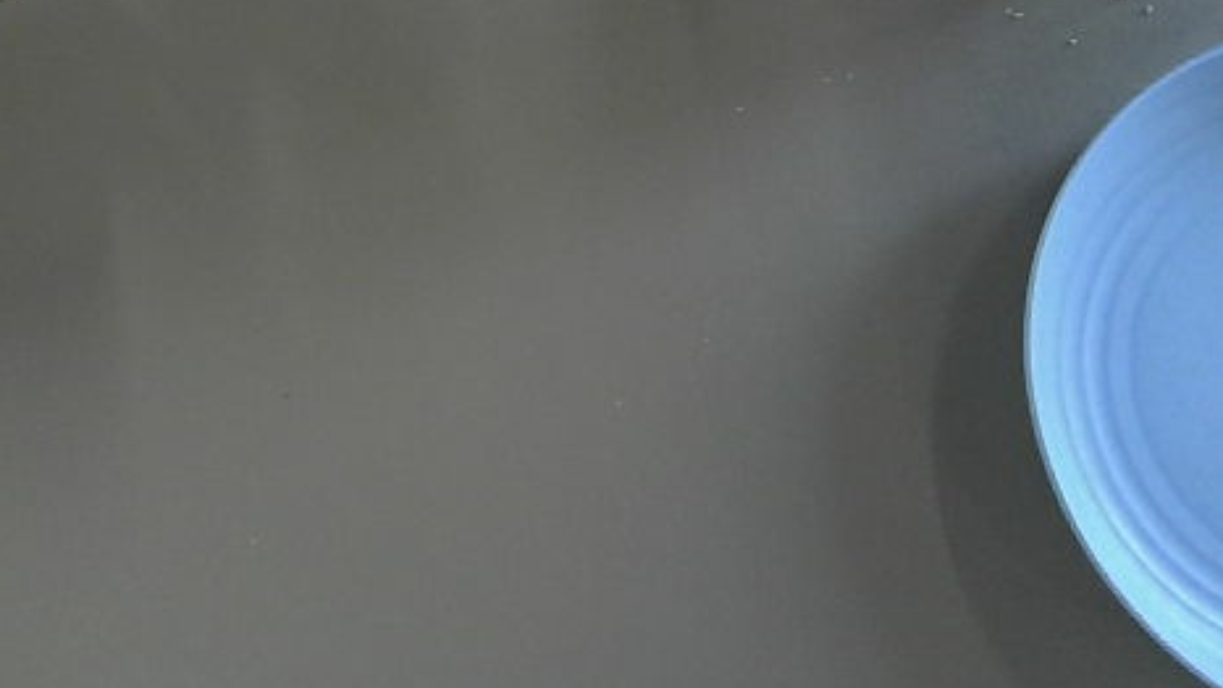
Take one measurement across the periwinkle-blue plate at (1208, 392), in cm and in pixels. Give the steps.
Physical size ≈ 18.4 cm
Edge pixels: (1181, 64), (1181, 663)
Apparent size = 663 - 64 = 599 px
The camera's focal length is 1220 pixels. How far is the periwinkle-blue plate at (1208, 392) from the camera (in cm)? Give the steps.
Depth = focal length × physical size / apparent size = 1220 × 18.4 / 599 = 37.5 cm
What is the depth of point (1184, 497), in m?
0.389
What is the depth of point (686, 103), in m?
0.418
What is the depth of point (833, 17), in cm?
42.5
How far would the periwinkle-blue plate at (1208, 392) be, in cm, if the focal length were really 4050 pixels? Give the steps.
Depth = focal length × physical size / apparent size = 4050 × 18.4 / 599 = 124.4 cm
